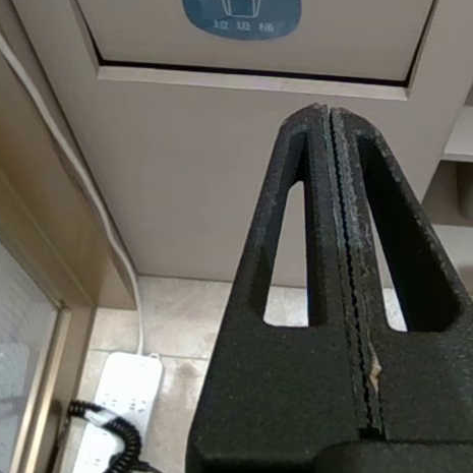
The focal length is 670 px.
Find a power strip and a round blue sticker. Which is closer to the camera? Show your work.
Power strip: pixel (131, 371), depth ≈ 104.5 cm
Round blue sticker: pixel (240, 0), depth ≈ 55.9 cm
Depths: 55.9 < 104.5
Closer to the camera: round blue sticker
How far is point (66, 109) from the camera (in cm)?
71.3
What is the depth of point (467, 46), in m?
0.571
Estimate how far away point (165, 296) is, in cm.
114.2
